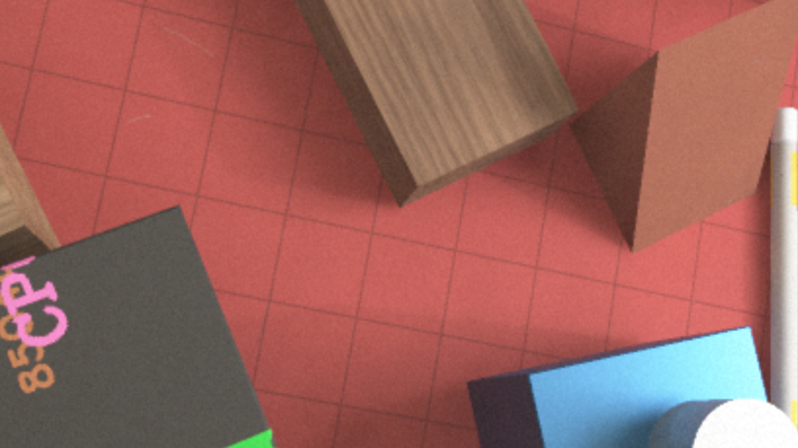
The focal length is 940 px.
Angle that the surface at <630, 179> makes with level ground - 90 degrees
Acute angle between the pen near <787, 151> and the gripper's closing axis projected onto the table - 88 degrees
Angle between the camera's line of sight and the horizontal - 74 degrees
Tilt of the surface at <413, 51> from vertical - 90 degrees
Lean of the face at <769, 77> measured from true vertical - 36 degrees
